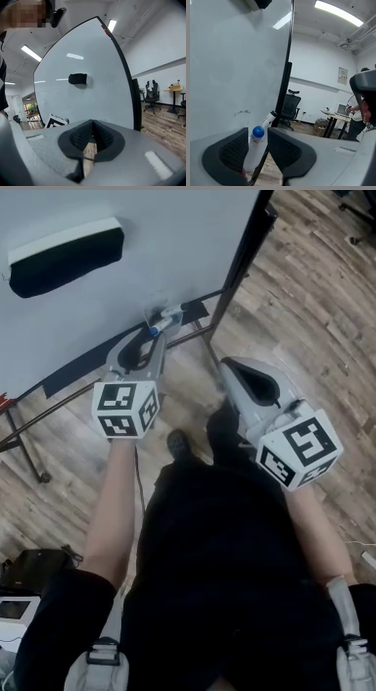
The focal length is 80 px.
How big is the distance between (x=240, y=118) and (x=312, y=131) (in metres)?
2.888

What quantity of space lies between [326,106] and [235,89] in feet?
11.034

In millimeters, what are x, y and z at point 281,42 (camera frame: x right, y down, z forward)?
(3, -172, 248)

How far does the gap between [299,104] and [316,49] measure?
2169 mm

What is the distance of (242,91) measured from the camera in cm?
13.9

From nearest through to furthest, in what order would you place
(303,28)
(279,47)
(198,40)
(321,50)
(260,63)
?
(198,40) → (260,63) → (279,47) → (303,28) → (321,50)

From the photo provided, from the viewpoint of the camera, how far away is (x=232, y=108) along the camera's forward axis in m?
0.125

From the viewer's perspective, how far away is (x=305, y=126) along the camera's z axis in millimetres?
2736

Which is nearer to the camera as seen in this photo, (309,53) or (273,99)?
(273,99)

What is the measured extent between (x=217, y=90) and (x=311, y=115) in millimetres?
3199

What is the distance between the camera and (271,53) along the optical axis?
204mm

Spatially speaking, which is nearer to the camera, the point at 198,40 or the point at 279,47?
the point at 198,40

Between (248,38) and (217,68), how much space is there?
0.087 metres

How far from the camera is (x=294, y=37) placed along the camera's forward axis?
109.21 inches

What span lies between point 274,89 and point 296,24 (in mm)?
3254

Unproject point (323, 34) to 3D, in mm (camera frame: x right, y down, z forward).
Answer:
(1554, -1976, 2391)

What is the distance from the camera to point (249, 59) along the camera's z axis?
0.455 feet

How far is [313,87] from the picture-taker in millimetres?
2908

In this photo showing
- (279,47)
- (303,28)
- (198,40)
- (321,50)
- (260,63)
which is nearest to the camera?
(198,40)

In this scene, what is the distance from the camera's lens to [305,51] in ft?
9.243

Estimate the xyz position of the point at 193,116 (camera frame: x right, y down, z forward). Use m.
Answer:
(-0.117, 0.035, 0.060)

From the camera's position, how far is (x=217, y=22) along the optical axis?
6.2 centimetres

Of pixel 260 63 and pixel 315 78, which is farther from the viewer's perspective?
pixel 315 78
